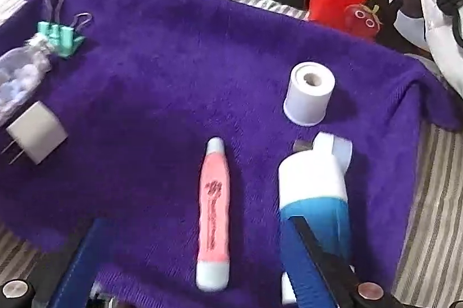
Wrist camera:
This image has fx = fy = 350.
If this image had been mistakenly mirrored left-to-right, on which side of the white cylinder at (311, 92) would the white charger appear, left or right?
right
If the white cylinder at (311, 92) and the white charger traded places, would the white charger then be on the left or right of the white cylinder at (311, 92) in the photo?
right
